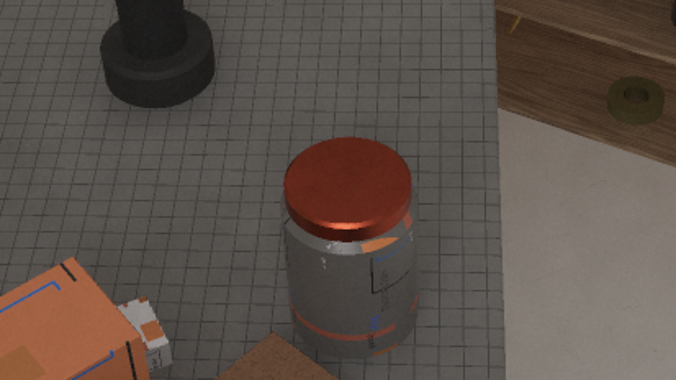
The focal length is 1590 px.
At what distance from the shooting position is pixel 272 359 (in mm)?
959

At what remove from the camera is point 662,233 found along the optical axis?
1.90 metres

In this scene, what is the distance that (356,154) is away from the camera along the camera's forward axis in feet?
3.06

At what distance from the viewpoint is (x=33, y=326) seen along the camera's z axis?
31.07 inches

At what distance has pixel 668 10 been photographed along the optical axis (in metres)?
1.91

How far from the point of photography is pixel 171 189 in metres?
1.09

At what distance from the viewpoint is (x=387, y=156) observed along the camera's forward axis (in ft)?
3.06

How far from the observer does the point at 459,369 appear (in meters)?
0.97
